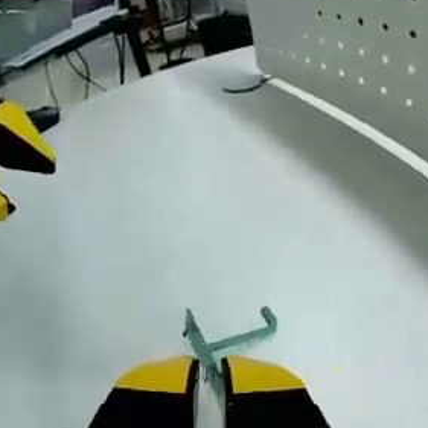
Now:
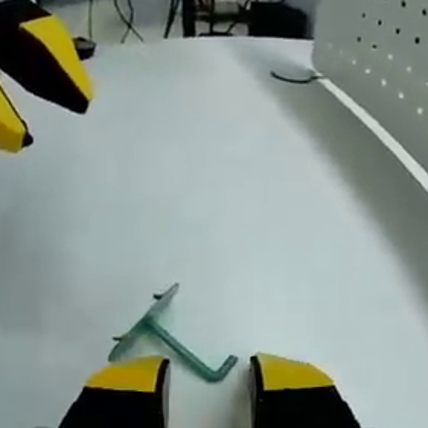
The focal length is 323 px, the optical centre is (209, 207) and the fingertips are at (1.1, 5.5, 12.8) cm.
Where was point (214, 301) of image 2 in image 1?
[224, 312]
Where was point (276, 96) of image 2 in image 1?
[233, 110]
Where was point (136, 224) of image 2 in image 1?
[137, 261]
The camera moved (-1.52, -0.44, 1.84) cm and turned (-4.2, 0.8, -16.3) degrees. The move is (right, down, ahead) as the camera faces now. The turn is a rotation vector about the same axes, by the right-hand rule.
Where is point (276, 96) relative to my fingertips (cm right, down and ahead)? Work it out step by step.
Same point in image 1: (233, 110)
Lens distortion: too large to triangulate
Depth ≈ 31.6 cm
Right of the camera ≈ 7.0 cm
Down from the camera ≈ -11.5 cm
From the fingertips = (right, down, depth) − fingertips = (7.0, -11.5, 31.6) − (1.1, 5.5, 12.8) = (5.9, -17.0, 18.8) cm
Between the fingers? no
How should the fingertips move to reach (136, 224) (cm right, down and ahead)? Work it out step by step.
Same point in image 1: (137, 261)
Lens distortion: too large to triangulate
Depth ≈ 18.4 cm
Right of the camera = (x − centre x) × depth / focal length = (136 − 209) × 18.4 / 323 = -4.2 cm
Down from the camera = (y − centre y) × depth / focal length = (224 − 207) × 18.4 / 323 = 1.0 cm
From the fingertips = (right, down, depth) − fingertips = (-4.2, 1.0, 18.4) − (1.1, 5.5, 12.8) = (-5.3, -4.5, 5.6) cm
Between the fingers? no
